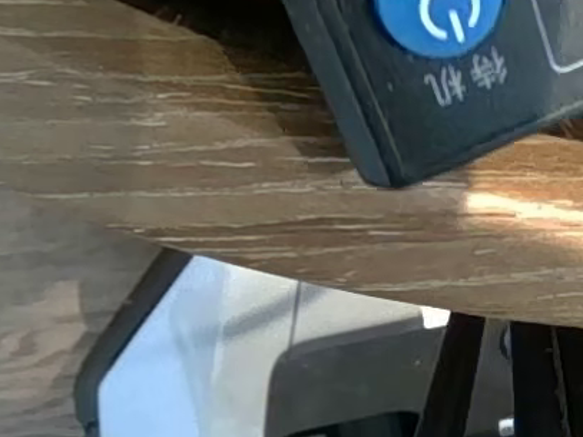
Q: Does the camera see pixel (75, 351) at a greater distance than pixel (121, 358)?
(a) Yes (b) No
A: (a) Yes
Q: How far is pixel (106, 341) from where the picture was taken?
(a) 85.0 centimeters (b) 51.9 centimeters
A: (b) 51.9 centimeters
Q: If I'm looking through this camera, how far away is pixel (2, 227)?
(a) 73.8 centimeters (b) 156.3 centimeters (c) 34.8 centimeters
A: (a) 73.8 centimeters
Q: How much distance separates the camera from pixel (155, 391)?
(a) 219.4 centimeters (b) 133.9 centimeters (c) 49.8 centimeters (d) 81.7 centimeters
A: (c) 49.8 centimeters
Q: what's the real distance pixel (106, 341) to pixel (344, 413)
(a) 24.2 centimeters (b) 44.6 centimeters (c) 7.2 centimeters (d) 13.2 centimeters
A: (d) 13.2 centimeters
